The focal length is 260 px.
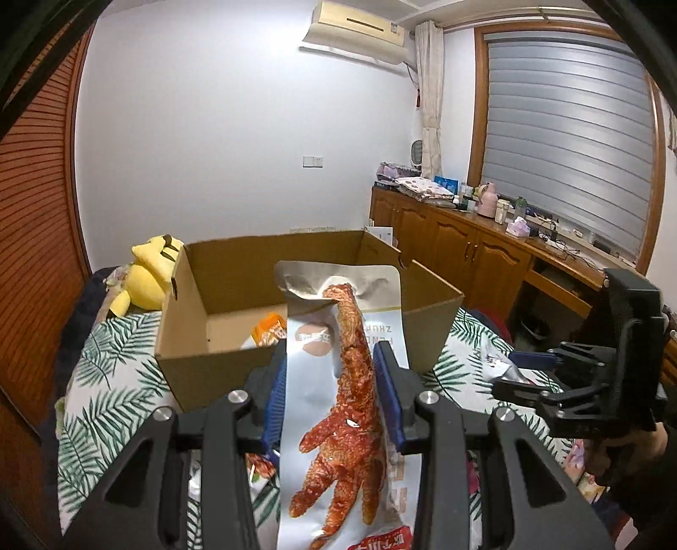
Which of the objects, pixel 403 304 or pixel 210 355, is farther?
pixel 403 304

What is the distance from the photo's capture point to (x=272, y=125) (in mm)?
1671

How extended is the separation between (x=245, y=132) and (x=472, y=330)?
192.0cm

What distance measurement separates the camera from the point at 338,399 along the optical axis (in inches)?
4.30

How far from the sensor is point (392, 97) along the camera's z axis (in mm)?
1919

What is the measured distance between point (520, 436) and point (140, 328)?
0.465 meters

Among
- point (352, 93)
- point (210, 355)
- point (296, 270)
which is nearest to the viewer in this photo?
point (296, 270)

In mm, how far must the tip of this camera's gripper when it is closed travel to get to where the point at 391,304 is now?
39

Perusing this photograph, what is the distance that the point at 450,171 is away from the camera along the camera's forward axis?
189.1 cm

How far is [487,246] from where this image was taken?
1.321m

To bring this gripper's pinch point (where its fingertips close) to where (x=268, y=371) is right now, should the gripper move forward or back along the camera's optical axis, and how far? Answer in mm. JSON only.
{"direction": "back", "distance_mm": 39}

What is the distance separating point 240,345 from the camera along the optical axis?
0.342m

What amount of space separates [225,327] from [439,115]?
7.510ft

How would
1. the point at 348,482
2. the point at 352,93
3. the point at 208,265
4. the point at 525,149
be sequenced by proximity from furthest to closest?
the point at 352,93
the point at 525,149
the point at 208,265
the point at 348,482

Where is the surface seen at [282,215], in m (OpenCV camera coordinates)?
(-0.449, -0.540, 2.063)

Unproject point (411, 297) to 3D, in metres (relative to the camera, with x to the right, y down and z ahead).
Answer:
(0.103, 0.023, 0.346)

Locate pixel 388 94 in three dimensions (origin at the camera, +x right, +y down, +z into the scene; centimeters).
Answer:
(47.1, -169.7, 189.3)

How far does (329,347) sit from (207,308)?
0.335 metres

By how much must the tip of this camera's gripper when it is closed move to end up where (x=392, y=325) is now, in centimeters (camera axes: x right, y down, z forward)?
(3.1, -1.1, 0.8)

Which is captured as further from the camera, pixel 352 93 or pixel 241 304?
pixel 352 93

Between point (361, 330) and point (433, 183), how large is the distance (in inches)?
82.22

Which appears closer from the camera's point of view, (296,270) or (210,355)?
(296,270)

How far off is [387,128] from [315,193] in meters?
0.923

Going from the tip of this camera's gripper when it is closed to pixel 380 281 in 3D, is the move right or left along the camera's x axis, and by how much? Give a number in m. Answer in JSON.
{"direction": "right", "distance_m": 0.025}

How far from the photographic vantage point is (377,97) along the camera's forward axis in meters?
1.873

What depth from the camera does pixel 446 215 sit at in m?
1.579

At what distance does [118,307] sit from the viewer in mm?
616
